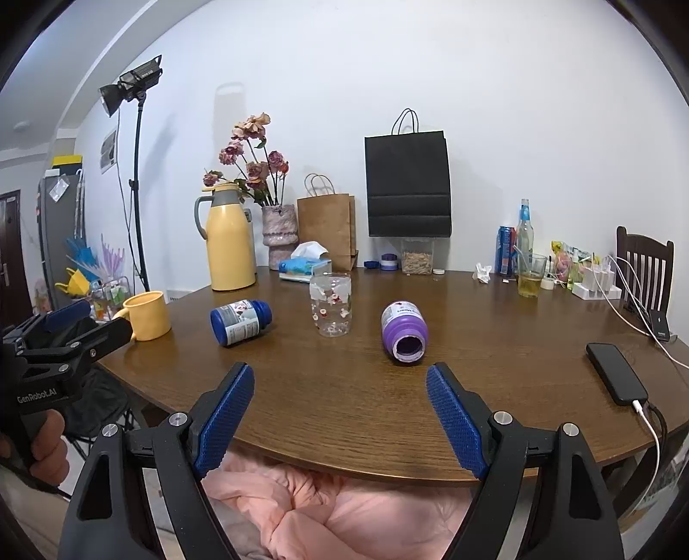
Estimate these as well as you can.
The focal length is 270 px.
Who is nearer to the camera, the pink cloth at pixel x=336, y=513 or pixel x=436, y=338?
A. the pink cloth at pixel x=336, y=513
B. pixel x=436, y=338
A

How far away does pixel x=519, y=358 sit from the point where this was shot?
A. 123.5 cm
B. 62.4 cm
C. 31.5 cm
C

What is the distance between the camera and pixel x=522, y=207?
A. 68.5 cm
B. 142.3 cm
A

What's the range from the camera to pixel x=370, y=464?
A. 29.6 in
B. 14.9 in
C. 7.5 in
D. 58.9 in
C

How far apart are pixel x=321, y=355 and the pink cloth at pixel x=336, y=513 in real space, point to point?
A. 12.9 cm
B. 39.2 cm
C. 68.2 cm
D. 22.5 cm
D

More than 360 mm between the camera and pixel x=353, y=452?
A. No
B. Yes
A

